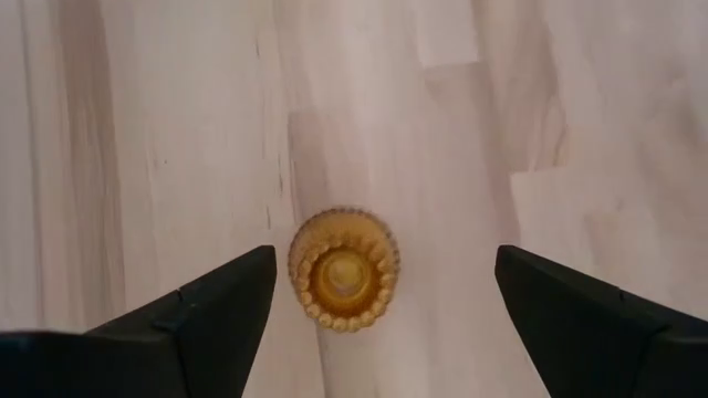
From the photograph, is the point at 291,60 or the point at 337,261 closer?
the point at 337,261

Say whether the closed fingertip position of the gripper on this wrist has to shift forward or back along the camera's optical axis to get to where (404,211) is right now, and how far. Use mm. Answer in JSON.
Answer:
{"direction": "forward", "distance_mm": 122}

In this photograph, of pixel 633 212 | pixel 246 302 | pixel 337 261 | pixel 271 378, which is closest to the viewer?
pixel 246 302

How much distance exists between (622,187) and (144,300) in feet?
1.050

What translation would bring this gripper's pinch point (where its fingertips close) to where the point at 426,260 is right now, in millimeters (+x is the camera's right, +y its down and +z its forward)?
(35, 18, 120)

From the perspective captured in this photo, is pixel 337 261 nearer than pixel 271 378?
Yes

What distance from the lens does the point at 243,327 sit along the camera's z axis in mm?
83

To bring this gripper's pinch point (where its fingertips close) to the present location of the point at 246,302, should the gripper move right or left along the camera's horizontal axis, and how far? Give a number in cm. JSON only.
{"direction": "left", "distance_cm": 3.6}

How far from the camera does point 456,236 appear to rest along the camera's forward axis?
0.232m

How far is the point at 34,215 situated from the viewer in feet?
0.726

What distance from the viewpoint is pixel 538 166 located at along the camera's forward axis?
23.9 cm

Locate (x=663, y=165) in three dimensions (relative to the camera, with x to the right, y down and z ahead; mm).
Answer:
(210, -26, 243)

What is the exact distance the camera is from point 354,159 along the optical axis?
0.233 metres

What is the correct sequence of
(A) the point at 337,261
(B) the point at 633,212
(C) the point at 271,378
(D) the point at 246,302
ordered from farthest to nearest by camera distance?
(B) the point at 633,212 > (C) the point at 271,378 > (A) the point at 337,261 > (D) the point at 246,302

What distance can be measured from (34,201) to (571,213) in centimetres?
34.5

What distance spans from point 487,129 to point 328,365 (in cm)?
18.4

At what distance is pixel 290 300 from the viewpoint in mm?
224

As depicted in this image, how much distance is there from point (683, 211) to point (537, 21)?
0.164 metres

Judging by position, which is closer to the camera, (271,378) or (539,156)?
(271,378)

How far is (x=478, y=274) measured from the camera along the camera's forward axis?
231 mm

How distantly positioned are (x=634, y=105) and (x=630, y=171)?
4.7cm

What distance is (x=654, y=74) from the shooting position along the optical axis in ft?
0.816

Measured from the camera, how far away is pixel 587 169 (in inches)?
9.46

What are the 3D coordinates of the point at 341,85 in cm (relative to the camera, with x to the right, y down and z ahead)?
(-1.0, -7.8, 23.7)

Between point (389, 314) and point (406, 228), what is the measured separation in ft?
0.182

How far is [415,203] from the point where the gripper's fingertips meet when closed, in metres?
0.128

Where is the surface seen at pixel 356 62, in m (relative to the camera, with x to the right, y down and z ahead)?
(0.000, -0.094, 0.239)
